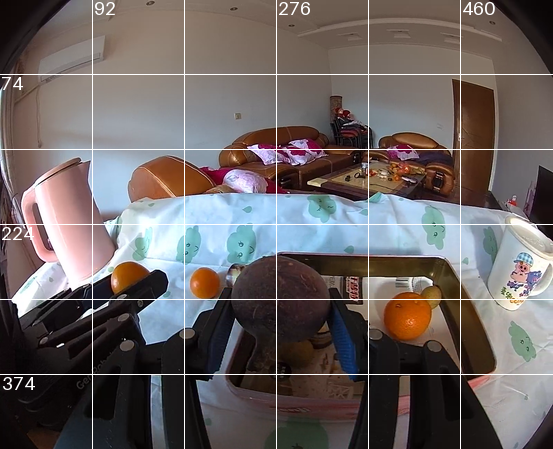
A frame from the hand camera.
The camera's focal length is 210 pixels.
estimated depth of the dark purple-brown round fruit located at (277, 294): 3.5in.
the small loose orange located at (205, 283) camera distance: 8.9in.
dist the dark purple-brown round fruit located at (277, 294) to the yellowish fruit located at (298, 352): 3.4in.
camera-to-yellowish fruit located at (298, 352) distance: 5.8in.
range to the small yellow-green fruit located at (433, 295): 6.8in.
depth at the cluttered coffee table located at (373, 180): 64.3in.
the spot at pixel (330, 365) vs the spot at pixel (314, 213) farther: The spot at pixel (314, 213).
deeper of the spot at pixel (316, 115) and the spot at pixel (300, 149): The spot at pixel (316, 115).
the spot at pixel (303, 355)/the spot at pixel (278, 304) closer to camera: The spot at pixel (278, 304).
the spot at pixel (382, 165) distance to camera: 80.8in.
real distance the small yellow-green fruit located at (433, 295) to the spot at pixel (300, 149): 111.5in.
